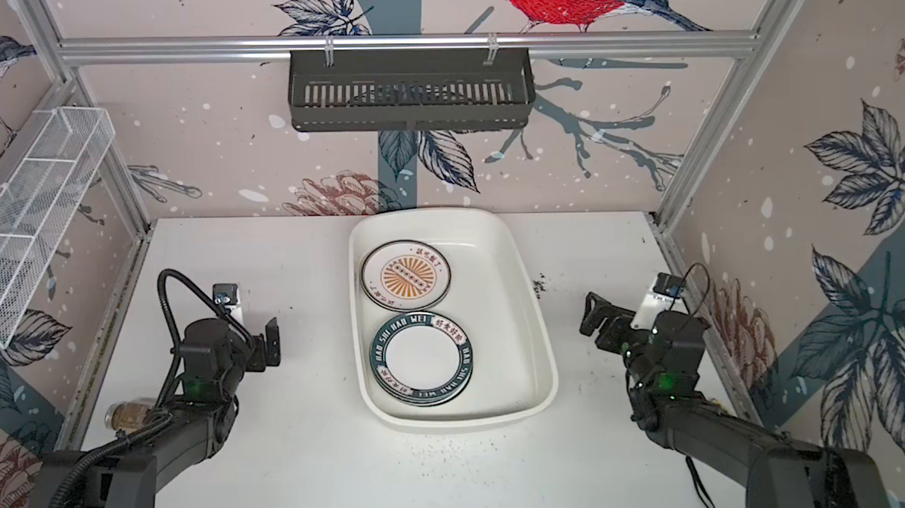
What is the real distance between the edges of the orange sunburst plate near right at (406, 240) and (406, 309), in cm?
15.9
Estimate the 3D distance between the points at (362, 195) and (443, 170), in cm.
18.6
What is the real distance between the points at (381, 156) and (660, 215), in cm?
65.2
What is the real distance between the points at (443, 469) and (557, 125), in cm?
69.8
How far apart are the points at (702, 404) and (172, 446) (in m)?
0.614
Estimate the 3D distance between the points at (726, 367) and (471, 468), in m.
0.557
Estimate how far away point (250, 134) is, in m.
1.117
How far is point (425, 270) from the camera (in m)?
1.117
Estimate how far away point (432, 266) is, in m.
1.121
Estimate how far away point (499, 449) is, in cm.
90.1
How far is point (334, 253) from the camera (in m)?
1.184
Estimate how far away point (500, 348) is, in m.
1.008
